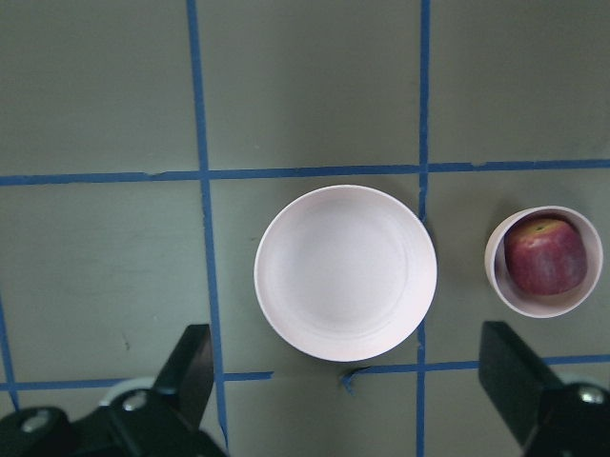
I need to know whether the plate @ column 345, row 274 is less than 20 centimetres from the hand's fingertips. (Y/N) N
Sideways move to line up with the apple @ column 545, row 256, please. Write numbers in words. Right twenty-two centimetres
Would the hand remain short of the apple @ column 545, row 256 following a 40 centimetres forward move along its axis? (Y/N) N
